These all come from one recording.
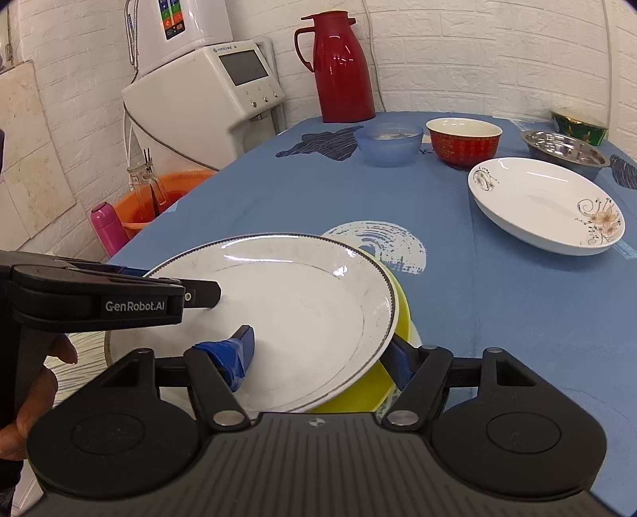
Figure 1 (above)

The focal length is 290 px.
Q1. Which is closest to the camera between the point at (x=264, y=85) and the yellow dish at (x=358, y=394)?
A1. yellow dish at (x=358, y=394)

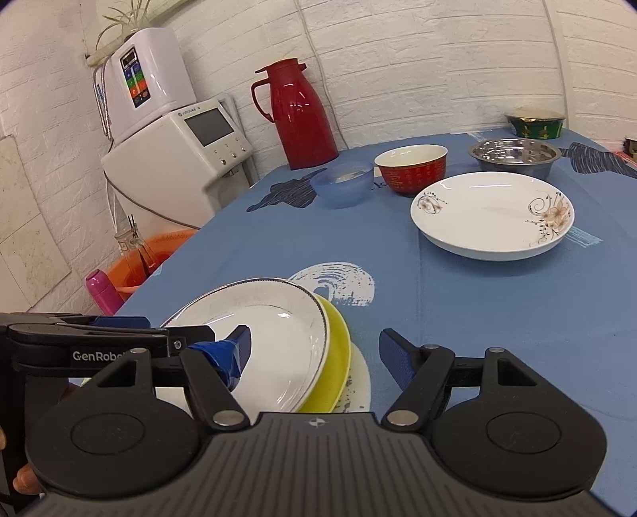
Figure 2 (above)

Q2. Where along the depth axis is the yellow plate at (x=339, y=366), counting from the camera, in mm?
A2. 177

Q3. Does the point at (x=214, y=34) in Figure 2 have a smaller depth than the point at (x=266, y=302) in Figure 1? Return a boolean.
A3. False

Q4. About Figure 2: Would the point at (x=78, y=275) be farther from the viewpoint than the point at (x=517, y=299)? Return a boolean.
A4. True

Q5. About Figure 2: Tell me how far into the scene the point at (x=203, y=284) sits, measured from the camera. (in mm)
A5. 369

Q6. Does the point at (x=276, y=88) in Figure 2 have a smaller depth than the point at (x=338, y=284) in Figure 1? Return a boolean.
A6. False

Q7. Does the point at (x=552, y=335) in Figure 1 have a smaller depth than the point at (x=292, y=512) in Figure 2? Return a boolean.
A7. False

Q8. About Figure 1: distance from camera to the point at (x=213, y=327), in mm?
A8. 161

